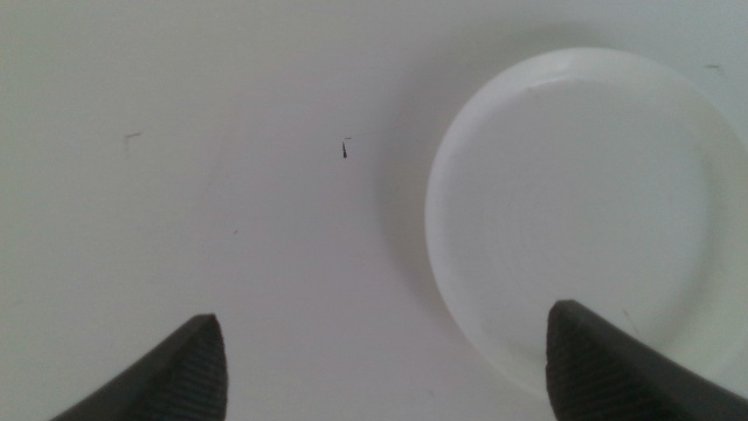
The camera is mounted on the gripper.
Which way must you shift to be aligned with the white bowl at (584, 222): left or right?
[A] right
[B] left
Answer: A
What's the range from the camera to the white bowl at (584, 222)?
[A] 30 centimeters
[B] 14 centimeters
[C] 6 centimeters
Answer: A
